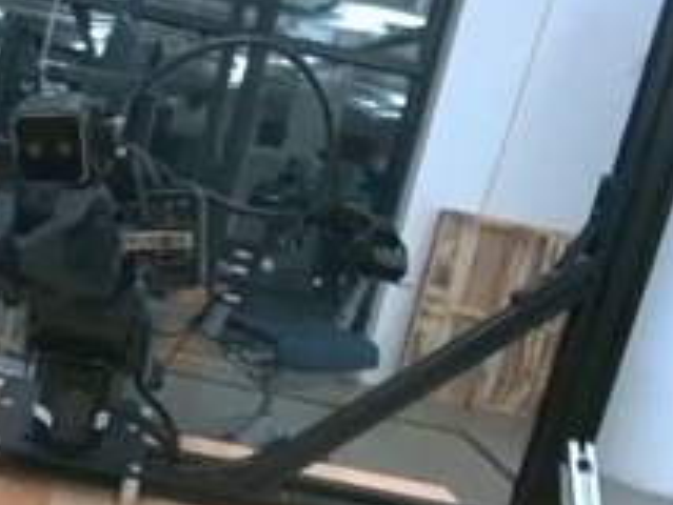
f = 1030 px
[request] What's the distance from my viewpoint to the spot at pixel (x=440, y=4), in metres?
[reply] About 4.80 m
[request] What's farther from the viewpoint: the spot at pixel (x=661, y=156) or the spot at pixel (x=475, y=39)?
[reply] The spot at pixel (x=475, y=39)
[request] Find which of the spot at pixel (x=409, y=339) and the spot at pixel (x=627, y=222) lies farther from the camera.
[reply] The spot at pixel (x=409, y=339)
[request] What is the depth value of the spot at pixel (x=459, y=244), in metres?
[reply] About 4.90 m
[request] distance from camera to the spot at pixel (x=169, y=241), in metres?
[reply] About 0.60 m
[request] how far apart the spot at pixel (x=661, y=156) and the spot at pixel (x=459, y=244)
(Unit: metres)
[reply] About 4.12 m
